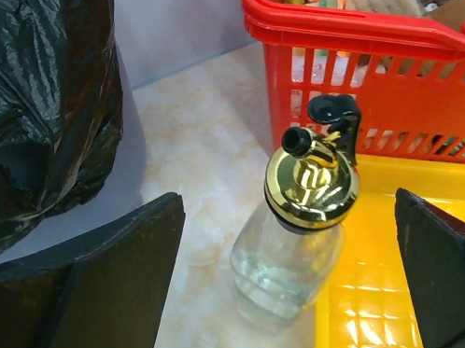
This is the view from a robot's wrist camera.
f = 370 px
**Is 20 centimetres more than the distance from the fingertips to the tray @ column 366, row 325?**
Nope.

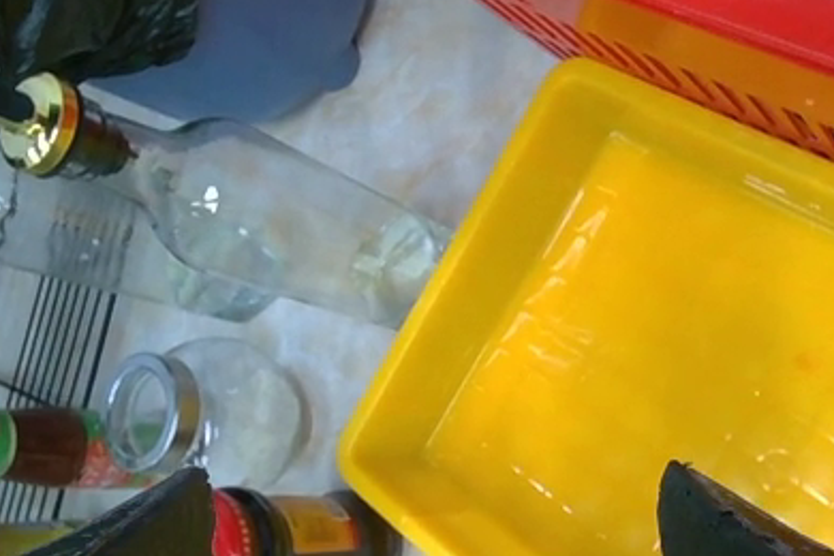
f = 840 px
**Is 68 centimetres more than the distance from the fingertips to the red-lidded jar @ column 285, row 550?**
Yep.

